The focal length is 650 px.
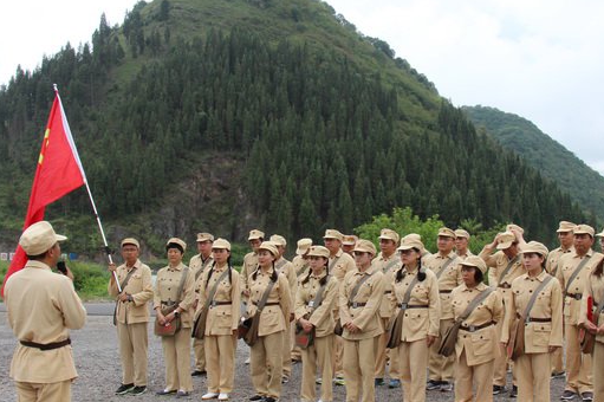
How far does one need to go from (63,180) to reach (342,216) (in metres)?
68.7

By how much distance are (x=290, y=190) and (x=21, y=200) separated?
32780mm

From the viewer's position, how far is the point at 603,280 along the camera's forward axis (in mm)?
7078

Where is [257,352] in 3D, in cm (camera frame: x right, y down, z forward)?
(-62, 213, 908)

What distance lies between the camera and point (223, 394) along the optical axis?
914cm

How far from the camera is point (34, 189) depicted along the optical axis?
910 cm

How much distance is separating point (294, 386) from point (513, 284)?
4.11 metres

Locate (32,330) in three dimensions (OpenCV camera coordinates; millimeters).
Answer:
(-2068, 1003, 5141)

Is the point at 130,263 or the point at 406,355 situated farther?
the point at 130,263

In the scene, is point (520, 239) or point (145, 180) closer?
point (520, 239)

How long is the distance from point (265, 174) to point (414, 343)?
7292cm

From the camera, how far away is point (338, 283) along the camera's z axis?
9.03m

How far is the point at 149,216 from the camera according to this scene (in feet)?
260

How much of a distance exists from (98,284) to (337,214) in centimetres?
4568

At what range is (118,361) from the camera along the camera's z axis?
1262 cm

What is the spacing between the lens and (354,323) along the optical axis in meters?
8.13

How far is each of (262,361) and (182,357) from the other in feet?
4.34

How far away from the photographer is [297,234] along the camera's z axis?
78251 millimetres

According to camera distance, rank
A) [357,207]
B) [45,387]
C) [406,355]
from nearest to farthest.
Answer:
[45,387], [406,355], [357,207]

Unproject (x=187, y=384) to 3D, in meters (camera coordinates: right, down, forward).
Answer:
(-1.65, 2.67, 9.47)

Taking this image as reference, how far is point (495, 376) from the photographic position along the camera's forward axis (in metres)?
9.51

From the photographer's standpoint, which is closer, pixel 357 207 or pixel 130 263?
pixel 130 263

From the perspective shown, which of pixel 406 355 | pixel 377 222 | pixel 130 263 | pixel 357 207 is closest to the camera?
pixel 406 355
